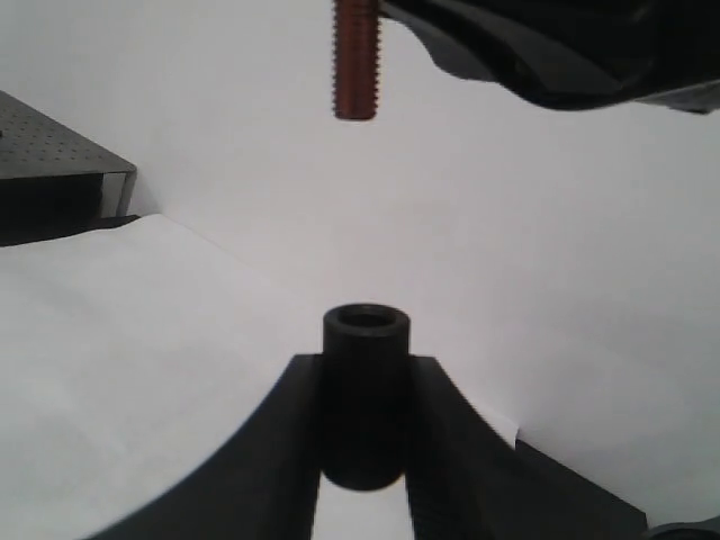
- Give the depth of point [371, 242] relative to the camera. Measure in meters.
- Seen from the camera, point [371, 242] lies at a depth of 0.707 meters.
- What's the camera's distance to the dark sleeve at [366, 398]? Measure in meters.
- From the viewpoint of this photo, the dark sleeve at [366, 398] is 0.101 meters away.
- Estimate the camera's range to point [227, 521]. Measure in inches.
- Measured from the camera, point [227, 521] is 2.4 inches away.
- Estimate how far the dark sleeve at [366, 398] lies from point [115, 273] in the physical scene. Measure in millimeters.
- The Euclidean distance from point [115, 273] to the dark sleeve at [366, 398] measures 617 millimeters.
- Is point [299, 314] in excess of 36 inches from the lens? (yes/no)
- no
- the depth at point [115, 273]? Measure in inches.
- The camera sees point [115, 273] at a depth of 25.5 inches.
